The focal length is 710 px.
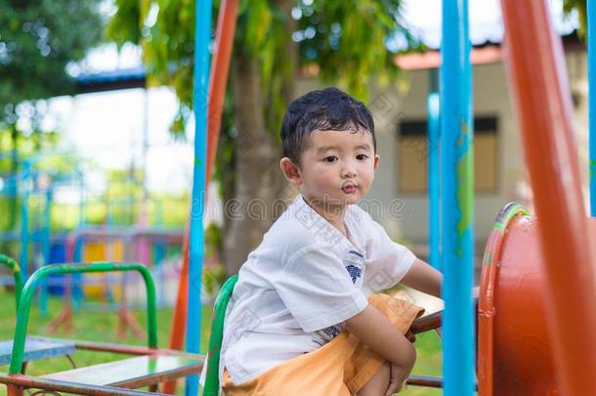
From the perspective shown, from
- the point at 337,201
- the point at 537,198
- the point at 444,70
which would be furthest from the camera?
the point at 337,201

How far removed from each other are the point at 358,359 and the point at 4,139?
1365cm

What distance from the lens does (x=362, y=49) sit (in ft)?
16.0

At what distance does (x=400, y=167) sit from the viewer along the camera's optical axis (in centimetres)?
927

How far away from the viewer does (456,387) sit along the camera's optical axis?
917 millimetres

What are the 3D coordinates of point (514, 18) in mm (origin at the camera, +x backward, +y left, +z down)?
(-678, -206, -171)

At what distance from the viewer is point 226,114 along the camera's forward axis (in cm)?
530

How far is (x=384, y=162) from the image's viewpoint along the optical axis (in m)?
9.09

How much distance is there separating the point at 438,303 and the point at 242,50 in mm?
2199

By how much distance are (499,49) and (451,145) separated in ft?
23.0

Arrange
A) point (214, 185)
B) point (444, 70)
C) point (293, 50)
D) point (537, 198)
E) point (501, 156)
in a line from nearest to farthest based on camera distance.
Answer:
point (537, 198)
point (444, 70)
point (293, 50)
point (214, 185)
point (501, 156)

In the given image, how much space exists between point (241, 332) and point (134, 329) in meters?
3.87

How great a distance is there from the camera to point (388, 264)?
1.53 meters

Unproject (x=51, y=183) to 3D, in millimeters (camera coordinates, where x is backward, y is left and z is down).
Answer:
(-7012, 2428, -144)

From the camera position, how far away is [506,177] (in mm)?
8539

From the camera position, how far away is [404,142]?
9.13 meters

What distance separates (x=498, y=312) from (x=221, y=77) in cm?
124

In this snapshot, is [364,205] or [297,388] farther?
[364,205]

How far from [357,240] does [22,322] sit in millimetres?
808

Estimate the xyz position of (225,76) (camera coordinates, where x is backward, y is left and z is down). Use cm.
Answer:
(-214, 22, -36)

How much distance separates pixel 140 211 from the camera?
8.40 metres

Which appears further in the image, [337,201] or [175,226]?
[175,226]
